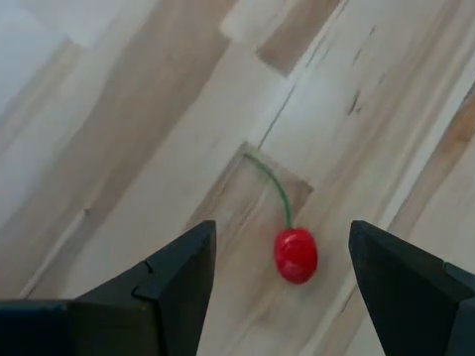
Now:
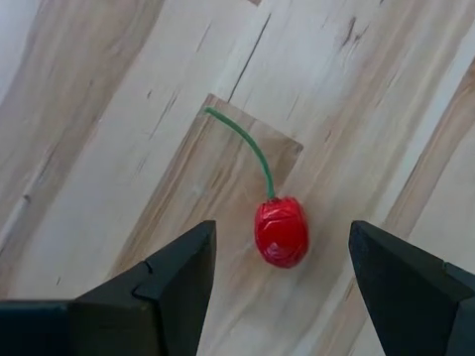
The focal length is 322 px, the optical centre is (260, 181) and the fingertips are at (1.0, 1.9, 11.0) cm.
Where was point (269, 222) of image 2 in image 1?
[285, 244]
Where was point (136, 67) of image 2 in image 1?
[189, 114]
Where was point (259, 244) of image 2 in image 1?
[275, 262]
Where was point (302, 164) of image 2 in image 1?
[312, 203]
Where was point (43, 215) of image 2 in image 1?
[97, 227]
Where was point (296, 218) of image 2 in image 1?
[309, 243]
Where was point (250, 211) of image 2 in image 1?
[269, 237]
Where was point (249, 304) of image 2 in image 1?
[262, 314]
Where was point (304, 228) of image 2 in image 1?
[315, 251]
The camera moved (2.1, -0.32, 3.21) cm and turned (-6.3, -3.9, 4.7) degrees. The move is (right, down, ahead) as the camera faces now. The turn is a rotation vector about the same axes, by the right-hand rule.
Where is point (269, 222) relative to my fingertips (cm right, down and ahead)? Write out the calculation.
Match in image 1: (285, 244)
Lens distortion: small
Corrected for the turn = (285, 244) rotated by (6.3, 3.9, -4.7) degrees = (310, 205)
Parallax in x = 310 - 269 = 41 px
Pixels from centre = 310 - 260 = 50 px
Depth = (focal length * move right - pixels from centre * move ahead) / parallax = (322 * 2.1 - 50 * 3.21) / 41 = (676.2 - 160.5) / 41 = 515.7 / 41 = 12.6 cm
Right of the camera = (x - centre x) * depth / focal length = (269 - 260) * 12.6 / 322 = 0.4 cm
Down from the camera = (y - centre y) * depth / focal length = (222 - 181) * 12.6 / 322 = 1.6 cm
Offset = (right, down, depth) - fingertips = (0.4, 1.6, 12.6) - (1.0, 1.9, 11.0) = (-0.6, -0.3, 1.6) cm
Would the fingertips close on that exact spot? no
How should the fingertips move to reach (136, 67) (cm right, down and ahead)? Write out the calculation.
Match in image 1: (189, 114)
Lens distortion: small
Corrected for the turn = (189, 114) rotated by (6.3, 3.9, -4.7) degrees = (203, 83)
Parallax in x = 203 - 136 = 67 px
Pixels from centre = 203 - 260 = -57 px
Depth = (focal length * move right - pixels from centre * move ahead) / parallax = (322 * 2.1 - (-57) * 3.21) / 67 = (676.2 - (-182.97)) / 67 = 859.17 / 67 = 12.8 cm
Right of the camera = (x - centre x) * depth / focal length = (136 - 260) * 12.8 / 322 = -4.9 cm
Down from the camera = (y - centre y) * depth / focal length = (67 - 181) * 12.8 / 322 = -4.5 cm
Offset = (right, down, depth) - fingertips = (-4.9, -4.5, 12.8) - (1.0, 1.9, 11.0) = (-5.9, -6.4, 1.8) cm
Would the fingertips close on that exact spot? no
